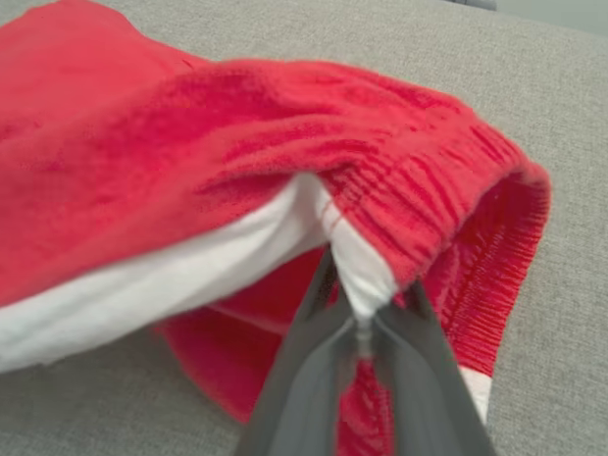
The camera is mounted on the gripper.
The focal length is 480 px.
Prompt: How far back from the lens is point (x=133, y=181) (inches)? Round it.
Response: 5

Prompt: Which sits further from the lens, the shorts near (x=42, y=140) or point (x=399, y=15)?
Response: point (x=399, y=15)

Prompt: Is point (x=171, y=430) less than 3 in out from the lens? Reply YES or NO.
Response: NO

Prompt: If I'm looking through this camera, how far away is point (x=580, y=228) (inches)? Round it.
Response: 8

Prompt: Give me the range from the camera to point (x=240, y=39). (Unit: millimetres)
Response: 284

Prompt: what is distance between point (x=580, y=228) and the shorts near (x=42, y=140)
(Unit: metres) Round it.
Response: 0.20

